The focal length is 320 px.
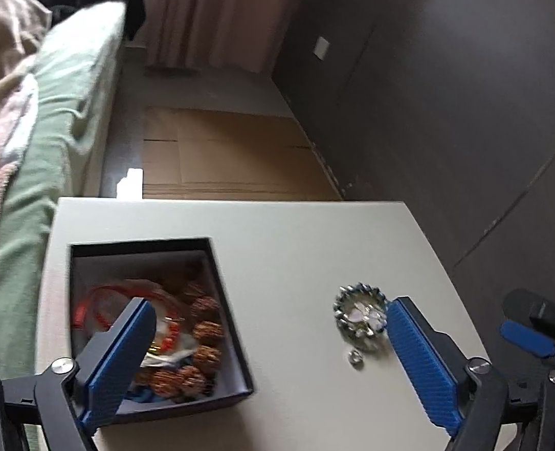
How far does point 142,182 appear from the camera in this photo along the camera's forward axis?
0.890 metres

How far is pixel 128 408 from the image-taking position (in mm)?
167

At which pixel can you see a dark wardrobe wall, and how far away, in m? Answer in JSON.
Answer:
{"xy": [471, 51], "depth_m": 0.585}

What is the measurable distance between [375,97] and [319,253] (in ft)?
2.615

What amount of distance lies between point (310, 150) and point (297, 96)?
0.306 metres

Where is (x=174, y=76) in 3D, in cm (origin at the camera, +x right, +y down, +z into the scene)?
(-50.3, -73.1, 136.6)

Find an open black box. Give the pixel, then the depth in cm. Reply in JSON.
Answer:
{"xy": [236, 374], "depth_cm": 18.0}

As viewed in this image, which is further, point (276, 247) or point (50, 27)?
point (50, 27)

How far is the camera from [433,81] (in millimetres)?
713

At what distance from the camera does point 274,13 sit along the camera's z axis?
1262mm

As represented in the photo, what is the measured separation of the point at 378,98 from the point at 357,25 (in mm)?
326

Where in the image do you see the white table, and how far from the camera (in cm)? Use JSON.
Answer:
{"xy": [292, 246], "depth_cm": 31.9}

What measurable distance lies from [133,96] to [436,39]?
1.161 metres

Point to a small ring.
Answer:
(355, 359)

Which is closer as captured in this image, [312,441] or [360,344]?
[312,441]

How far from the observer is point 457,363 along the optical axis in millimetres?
73

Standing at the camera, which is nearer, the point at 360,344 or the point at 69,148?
the point at 360,344

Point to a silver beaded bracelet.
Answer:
[360,314]

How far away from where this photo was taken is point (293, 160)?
1187 mm

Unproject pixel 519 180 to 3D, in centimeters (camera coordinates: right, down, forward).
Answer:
(52.1, -9.0, 52.4)

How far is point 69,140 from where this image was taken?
0.358m

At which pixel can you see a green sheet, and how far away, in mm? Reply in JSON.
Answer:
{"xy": [62, 98], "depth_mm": 374}

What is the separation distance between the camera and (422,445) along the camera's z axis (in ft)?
0.689
